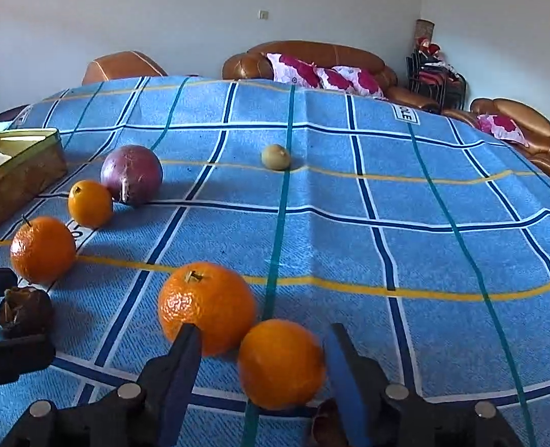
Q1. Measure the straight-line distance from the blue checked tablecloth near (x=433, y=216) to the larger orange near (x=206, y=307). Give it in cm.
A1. 22.3 cm

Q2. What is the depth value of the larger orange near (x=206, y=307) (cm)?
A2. 12.5 cm

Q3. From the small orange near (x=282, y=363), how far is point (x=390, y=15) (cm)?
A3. 433.0 cm

